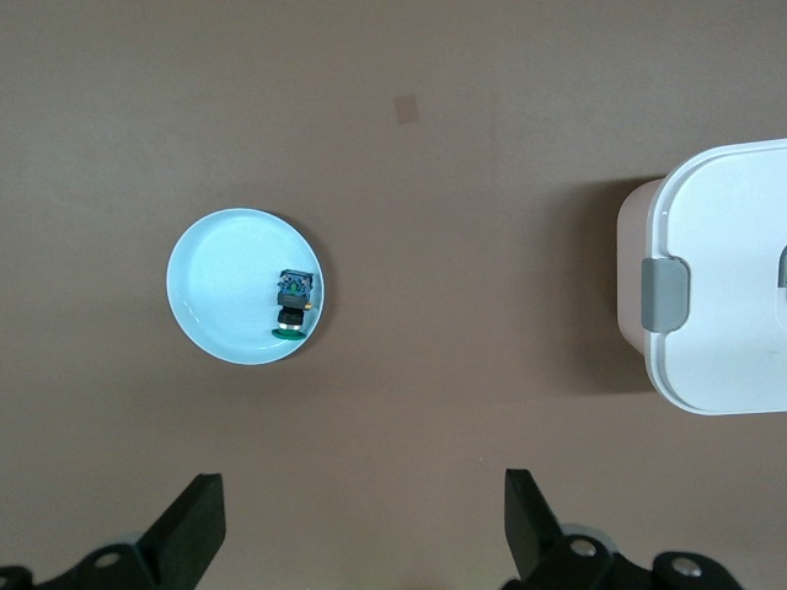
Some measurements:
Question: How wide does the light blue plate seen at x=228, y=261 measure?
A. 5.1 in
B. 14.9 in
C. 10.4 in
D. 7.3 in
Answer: D. 7.3 in

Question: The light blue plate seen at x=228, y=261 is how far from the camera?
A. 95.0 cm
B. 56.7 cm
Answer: B. 56.7 cm

